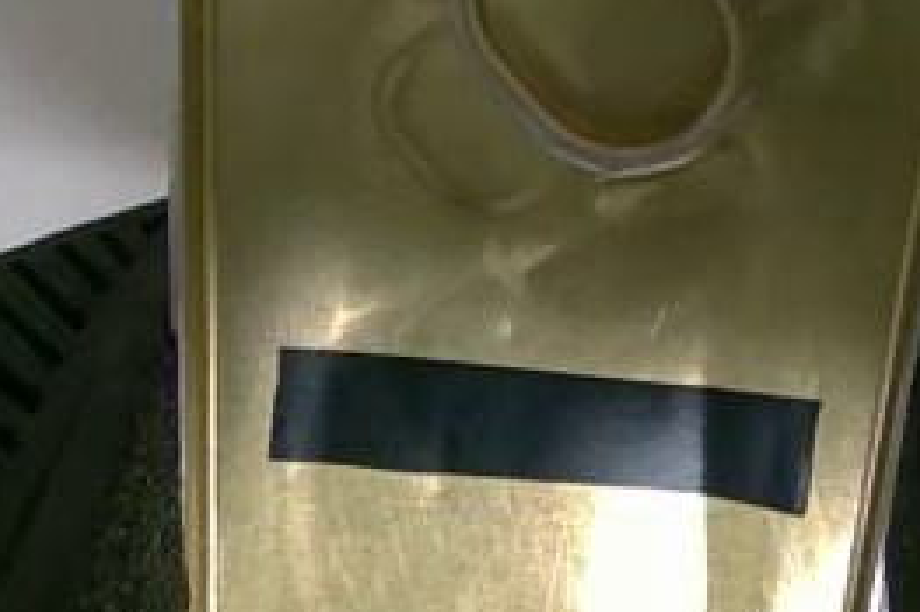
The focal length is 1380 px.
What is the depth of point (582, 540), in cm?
9.7
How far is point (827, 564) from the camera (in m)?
0.097
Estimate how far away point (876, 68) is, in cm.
9.0
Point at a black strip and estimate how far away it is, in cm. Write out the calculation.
Location: (351, 410)
Opposite edges: (279, 400), (808, 456)
Apparent size = √((808 − 279)² + (456 − 400)²) = 532 px
True size ≈ 3.7 cm
Distance = focal length × true size / apparent size = 1380 × 3.7 / 532 = 9.6 cm
